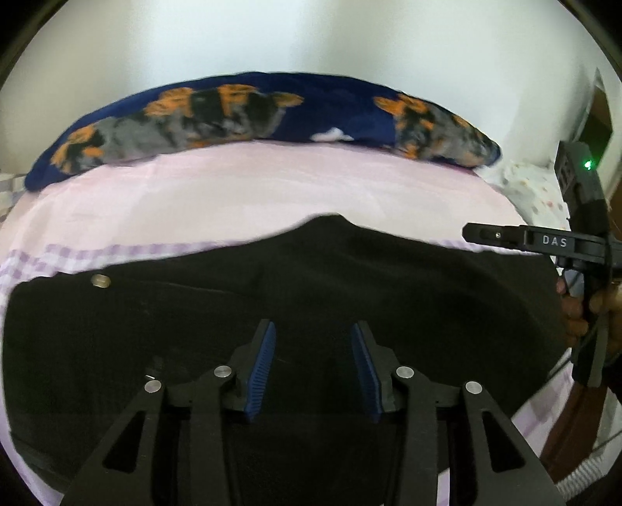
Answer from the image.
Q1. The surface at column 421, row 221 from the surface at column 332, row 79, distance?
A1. ~27.8 centimeters.

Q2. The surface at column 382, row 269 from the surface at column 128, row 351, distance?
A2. ~18.9 centimeters.

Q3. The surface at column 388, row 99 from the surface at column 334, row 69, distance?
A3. ~16.5 centimeters.

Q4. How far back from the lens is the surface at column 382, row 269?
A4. ~18.4 centimeters.

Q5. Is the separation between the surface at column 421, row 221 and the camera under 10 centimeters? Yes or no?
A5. No.

